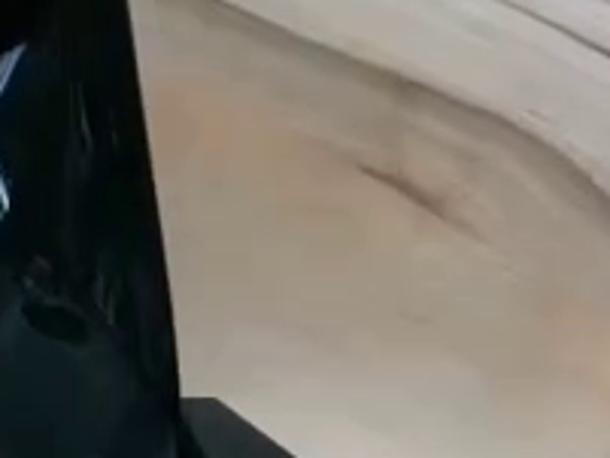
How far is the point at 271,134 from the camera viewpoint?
0.126 meters

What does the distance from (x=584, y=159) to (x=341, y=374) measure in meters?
0.039

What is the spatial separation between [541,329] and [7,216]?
0.067 metres

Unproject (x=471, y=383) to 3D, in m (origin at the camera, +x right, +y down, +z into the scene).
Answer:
(0.021, 0.020, 0.132)

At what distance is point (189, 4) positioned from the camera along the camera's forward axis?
12.2 centimetres

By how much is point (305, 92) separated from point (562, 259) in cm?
3.7

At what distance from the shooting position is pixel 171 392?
11.5 cm

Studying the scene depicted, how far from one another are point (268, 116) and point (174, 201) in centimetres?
1.6

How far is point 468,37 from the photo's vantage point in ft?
0.401

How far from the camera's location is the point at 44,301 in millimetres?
114

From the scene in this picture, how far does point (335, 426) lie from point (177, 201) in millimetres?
37

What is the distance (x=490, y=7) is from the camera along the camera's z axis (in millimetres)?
121

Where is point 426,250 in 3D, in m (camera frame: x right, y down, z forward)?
(0.014, 0.003, 0.129)

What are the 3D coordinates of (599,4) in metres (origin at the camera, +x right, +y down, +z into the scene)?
(0.032, -0.025, 0.121)

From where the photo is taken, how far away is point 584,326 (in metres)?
0.130

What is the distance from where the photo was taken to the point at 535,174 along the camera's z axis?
0.126 metres

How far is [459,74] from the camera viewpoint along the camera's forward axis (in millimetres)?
123
